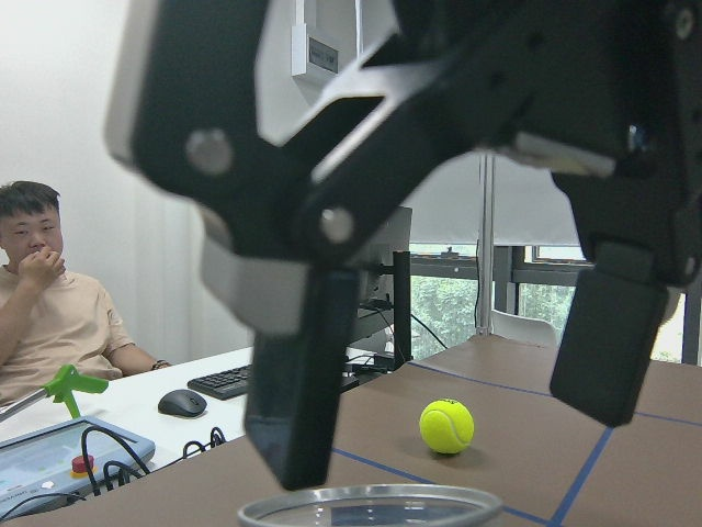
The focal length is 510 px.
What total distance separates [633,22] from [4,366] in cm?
171.0

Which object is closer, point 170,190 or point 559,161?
point 170,190

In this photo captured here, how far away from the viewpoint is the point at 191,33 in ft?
0.235

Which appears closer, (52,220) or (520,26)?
(520,26)

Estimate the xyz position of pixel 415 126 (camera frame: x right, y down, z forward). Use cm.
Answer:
(1.1, -2.4, 8.9)

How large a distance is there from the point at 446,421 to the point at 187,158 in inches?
23.94

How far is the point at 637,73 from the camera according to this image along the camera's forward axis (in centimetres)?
10.6

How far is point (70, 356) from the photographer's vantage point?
4.995 ft

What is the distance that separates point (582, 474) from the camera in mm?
600

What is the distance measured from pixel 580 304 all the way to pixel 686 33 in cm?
8.2

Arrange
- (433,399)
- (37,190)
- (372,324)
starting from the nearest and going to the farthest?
(433,399), (372,324), (37,190)

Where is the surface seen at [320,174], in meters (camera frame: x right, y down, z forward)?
(-0.005, -0.016, 0.087)

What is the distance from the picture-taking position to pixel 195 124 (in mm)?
77

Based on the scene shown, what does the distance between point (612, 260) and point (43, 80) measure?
104.69 inches

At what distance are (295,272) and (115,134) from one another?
0.038 metres

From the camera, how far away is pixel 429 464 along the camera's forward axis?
24.43 inches

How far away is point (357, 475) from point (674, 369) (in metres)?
0.815

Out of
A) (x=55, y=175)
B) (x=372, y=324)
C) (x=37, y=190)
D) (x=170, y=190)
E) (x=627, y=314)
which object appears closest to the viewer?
(x=170, y=190)

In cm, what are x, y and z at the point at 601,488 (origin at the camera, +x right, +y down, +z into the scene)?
(28.1, 24.9, 56.9)

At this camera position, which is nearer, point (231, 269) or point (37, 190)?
point (231, 269)

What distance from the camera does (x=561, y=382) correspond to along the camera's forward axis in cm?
16.4

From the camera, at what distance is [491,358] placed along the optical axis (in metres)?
1.124

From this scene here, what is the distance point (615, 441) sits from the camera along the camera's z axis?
0.693 meters
